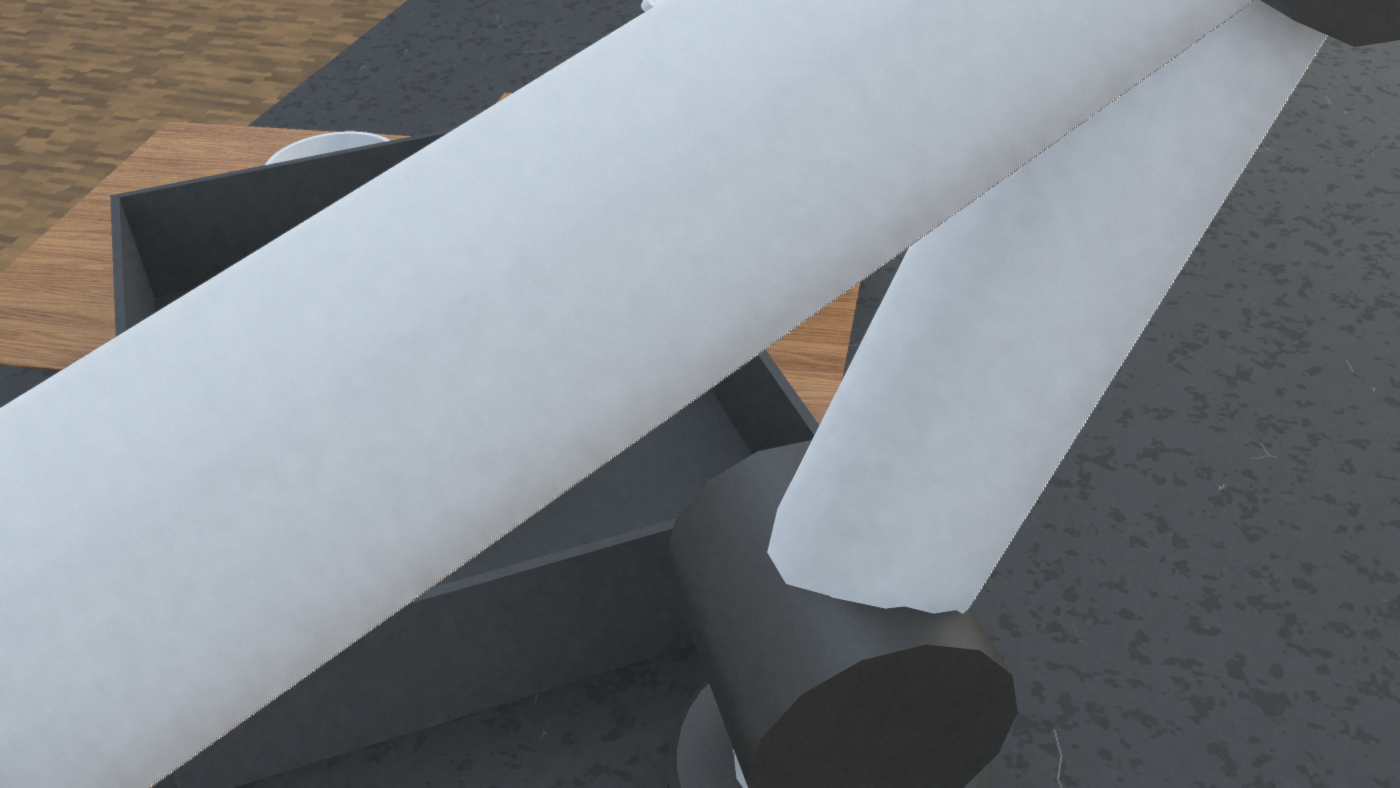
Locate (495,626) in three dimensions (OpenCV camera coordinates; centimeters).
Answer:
(-8.4, 9.6, 54.7)

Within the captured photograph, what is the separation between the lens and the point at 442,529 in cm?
23.6

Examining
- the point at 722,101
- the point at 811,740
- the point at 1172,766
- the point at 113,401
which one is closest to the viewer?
the point at 113,401

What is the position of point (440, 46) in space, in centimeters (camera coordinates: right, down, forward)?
(-22.3, -29.8, 113.8)

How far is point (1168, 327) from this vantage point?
0.778 metres

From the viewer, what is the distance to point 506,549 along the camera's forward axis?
0.647 metres

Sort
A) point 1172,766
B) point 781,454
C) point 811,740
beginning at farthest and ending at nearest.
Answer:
point 1172,766 > point 781,454 > point 811,740

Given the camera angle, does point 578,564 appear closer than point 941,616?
No

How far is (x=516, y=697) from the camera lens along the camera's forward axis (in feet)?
1.893

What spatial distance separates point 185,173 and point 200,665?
83.2 cm

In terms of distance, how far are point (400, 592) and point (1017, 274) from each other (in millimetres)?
196

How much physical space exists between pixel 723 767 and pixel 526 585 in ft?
0.354

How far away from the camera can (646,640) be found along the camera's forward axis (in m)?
0.586

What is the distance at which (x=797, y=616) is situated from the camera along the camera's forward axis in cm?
42.0

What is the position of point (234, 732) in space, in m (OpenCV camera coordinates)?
(-0.186, 0.135, 0.530)

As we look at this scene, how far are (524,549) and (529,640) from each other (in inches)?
3.65

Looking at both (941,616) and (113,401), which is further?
(941,616)

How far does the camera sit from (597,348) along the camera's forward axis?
0.237 meters

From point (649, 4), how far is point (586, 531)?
369 millimetres

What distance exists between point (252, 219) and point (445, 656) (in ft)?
1.302

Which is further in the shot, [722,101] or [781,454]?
[781,454]

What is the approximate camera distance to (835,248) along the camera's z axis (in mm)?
257

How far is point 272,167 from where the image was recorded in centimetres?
81.4
